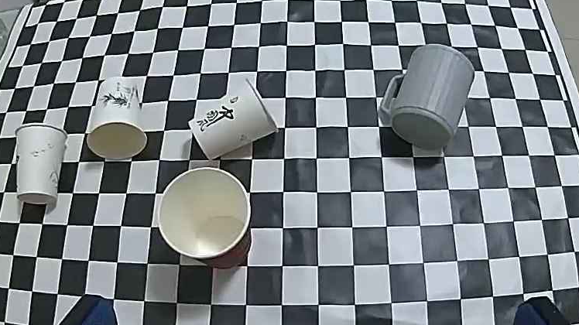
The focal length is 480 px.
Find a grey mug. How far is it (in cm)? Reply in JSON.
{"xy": [423, 104], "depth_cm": 51.4}
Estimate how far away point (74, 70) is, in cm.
63.8
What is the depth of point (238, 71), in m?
0.627
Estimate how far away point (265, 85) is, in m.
0.617
